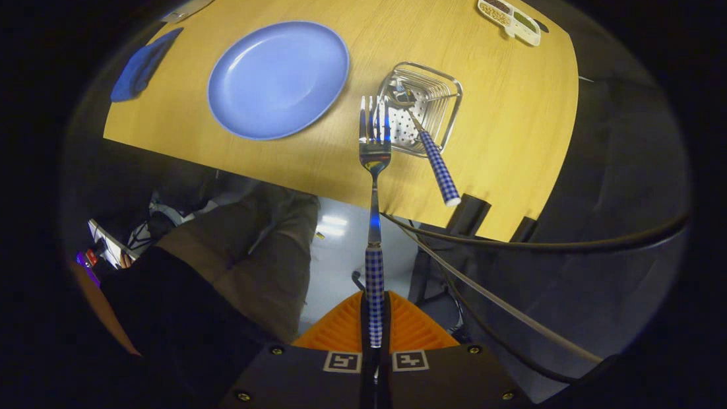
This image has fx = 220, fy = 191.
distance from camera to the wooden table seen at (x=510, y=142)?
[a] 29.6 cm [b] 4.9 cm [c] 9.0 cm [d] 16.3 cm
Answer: a
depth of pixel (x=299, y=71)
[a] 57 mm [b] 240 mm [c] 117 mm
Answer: b
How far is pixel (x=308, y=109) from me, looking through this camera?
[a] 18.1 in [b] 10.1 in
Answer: b
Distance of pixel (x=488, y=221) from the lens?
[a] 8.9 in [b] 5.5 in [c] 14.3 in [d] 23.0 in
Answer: c
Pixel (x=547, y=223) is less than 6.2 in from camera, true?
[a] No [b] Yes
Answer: a
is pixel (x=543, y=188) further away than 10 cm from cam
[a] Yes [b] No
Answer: a
